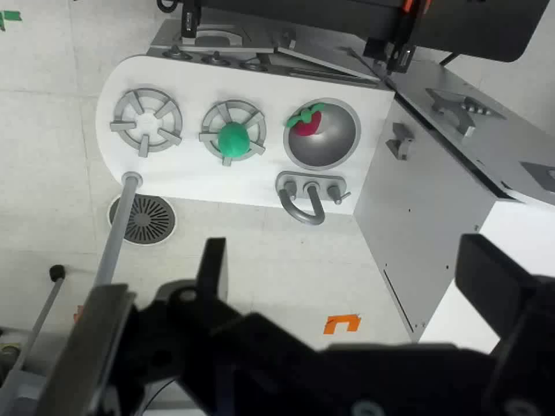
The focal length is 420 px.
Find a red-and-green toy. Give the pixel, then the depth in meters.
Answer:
(308, 122), 0.867 meters

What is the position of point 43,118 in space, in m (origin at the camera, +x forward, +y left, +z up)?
(1.295, 0.721, 0.277)

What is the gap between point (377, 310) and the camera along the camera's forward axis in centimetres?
176.6

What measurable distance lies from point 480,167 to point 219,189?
0.55 meters

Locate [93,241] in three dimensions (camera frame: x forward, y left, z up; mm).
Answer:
(1562, 682, -123)

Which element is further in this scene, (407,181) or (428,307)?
(407,181)

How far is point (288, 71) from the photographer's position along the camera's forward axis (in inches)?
33.44

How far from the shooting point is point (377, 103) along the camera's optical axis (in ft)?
2.83

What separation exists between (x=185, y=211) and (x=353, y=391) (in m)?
1.43

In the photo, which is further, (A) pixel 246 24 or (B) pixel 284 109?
(A) pixel 246 24

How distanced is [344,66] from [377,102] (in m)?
0.12

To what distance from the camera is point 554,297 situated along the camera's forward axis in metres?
0.12

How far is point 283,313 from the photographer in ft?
5.69

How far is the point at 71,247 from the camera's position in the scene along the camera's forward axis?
156.9 centimetres

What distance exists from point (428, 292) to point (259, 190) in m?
0.44

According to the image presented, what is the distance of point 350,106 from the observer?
0.86 m

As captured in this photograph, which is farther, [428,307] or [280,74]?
[280,74]

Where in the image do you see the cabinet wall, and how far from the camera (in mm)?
[407, 214], 745 mm

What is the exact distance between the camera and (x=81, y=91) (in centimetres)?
125.8
